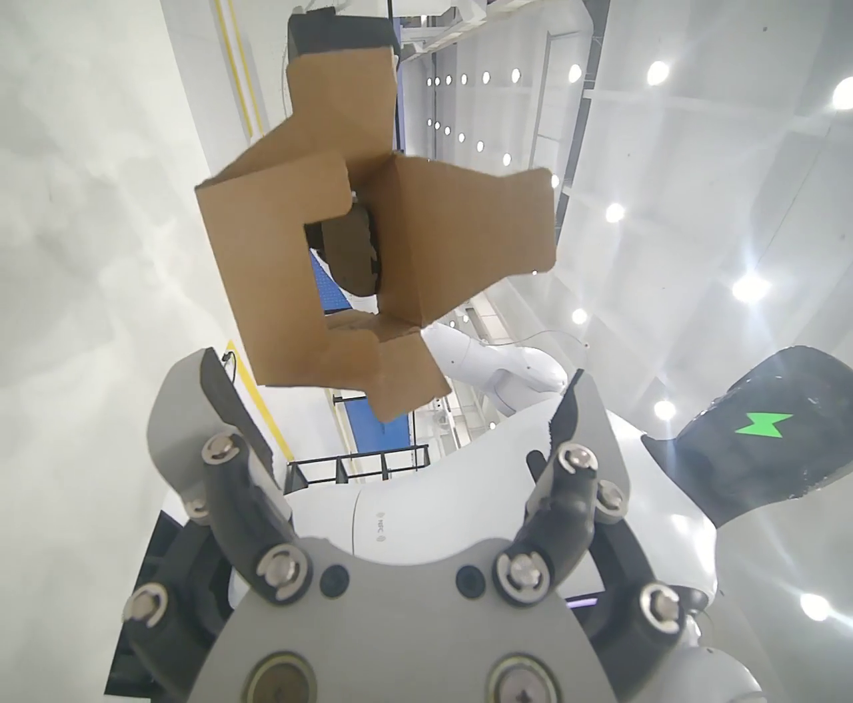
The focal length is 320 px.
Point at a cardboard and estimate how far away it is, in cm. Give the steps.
Position in the image: (454, 230)
Endpoints: (256, 379), (425, 159)
Size in pixels = √((425 − 256)² + (379 − 159)²) = 277 px
Actual size ≈ 11.7 cm
Depth = focal length × actual size / size in pixels = 320 × 11.7 / 277 = 13.5 cm
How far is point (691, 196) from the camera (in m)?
3.068
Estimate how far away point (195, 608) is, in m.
0.063
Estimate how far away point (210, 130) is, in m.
1.816
